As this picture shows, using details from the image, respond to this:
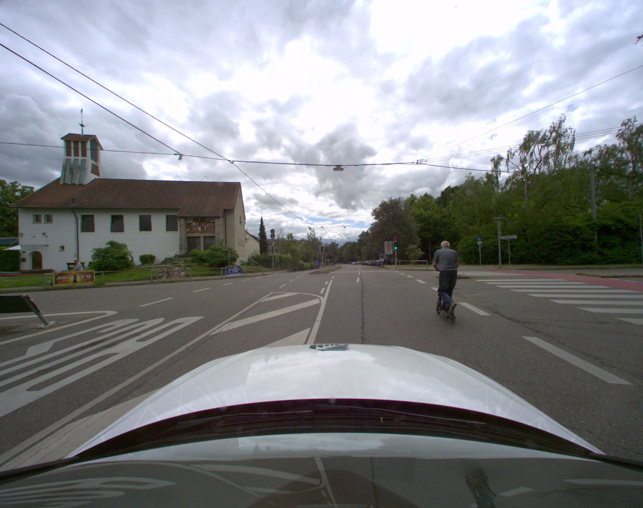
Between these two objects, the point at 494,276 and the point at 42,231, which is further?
the point at 42,231

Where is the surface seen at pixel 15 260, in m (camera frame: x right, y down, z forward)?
(-37.16, 0.94, 28.74)

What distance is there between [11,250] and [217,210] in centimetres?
2347

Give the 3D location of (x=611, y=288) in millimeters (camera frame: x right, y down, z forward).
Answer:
(10886, 1357, 9187)

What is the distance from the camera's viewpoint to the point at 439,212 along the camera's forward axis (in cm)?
4590

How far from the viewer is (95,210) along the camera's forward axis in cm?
3131

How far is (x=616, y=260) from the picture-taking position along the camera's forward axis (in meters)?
21.2

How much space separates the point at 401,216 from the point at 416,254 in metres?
6.66

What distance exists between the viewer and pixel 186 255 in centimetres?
2557

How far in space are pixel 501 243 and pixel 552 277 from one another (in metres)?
13.5

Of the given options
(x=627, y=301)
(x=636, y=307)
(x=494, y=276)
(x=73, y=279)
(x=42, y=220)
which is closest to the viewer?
(x=636, y=307)

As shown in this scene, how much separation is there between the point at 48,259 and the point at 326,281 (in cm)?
3842

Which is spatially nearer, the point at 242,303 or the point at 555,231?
the point at 242,303

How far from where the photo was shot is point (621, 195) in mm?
25731

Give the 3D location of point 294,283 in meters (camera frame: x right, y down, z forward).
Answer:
(-1.77, 1.71, 13.34)

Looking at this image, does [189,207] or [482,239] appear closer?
[482,239]

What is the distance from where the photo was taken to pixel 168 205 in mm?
32828

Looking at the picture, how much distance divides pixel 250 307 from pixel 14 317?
7.00 m

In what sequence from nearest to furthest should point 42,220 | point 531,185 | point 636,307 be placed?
point 636,307
point 531,185
point 42,220

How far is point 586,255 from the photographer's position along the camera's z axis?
21.4m

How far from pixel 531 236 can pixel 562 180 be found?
19.3ft

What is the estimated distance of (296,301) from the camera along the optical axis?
793 cm

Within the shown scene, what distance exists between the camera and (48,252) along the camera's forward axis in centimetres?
3016
